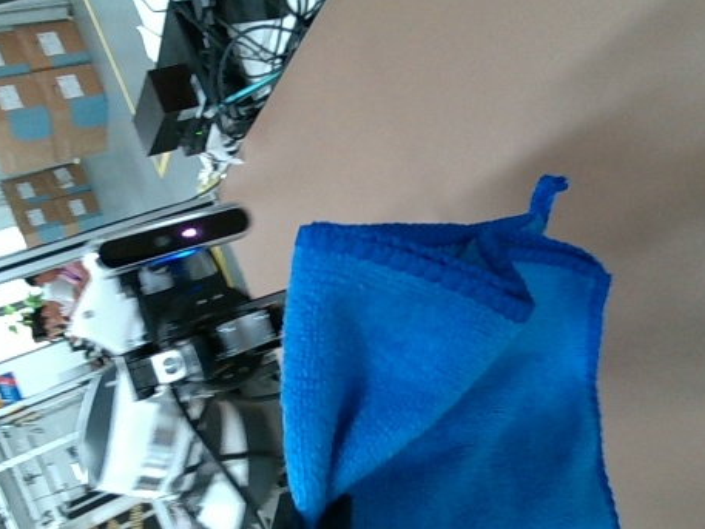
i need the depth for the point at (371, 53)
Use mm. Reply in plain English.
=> It's 696 millimeters away.
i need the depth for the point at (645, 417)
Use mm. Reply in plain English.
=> It's 519 millimeters away.
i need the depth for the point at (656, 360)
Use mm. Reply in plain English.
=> It's 493 millimeters away.
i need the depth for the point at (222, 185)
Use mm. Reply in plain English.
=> It's 1266 millimeters away.
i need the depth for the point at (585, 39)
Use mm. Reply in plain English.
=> It's 464 millimeters away.
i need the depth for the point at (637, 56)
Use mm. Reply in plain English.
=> It's 433 millimeters away.
